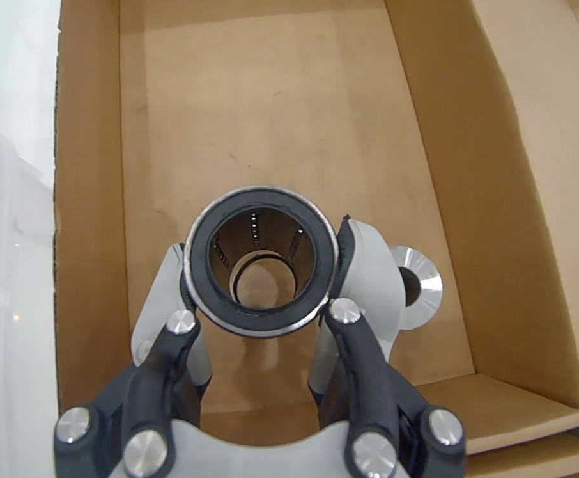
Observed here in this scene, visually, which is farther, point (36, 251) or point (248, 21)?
point (248, 21)

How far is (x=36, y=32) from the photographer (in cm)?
21.8

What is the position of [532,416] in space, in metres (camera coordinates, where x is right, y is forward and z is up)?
(0.102, 0.124, -0.074)

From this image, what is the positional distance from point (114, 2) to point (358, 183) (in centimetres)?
22.0

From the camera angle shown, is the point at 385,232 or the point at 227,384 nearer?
the point at 227,384

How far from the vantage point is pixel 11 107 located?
205 millimetres

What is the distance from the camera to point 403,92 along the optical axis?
22.0 centimetres

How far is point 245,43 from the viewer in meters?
0.220

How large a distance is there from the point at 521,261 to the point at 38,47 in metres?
0.348

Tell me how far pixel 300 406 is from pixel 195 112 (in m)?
0.199

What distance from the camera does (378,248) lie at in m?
0.106

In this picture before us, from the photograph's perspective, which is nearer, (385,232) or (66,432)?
(66,432)

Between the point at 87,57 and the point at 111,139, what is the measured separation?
0.151ft

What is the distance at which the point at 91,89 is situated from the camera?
16.7 centimetres

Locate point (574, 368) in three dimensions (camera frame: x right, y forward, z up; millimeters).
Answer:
(121, 125, -55)

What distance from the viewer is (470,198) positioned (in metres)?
0.177

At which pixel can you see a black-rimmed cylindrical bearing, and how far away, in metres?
[261,262], 0.191 metres

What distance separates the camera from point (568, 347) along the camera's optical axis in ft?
0.417
